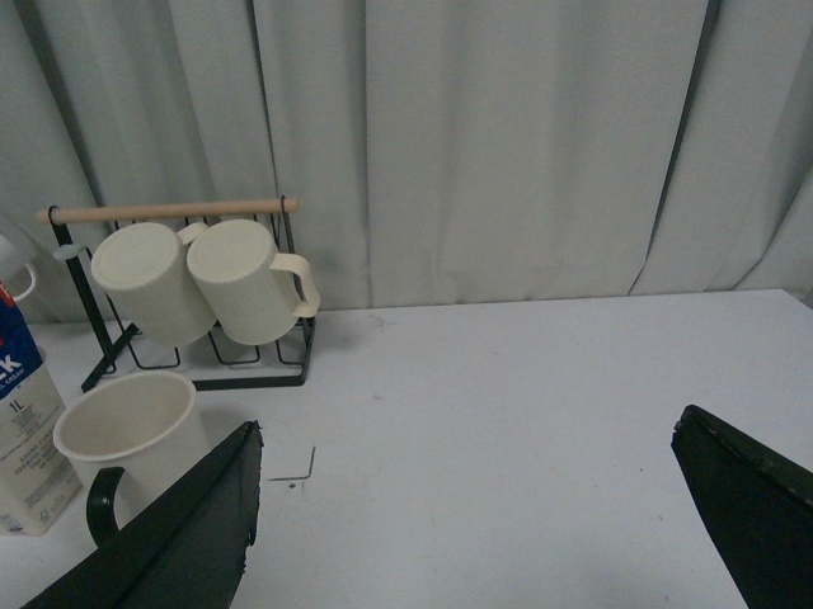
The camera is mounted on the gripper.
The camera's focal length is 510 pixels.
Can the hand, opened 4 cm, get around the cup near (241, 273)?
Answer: No
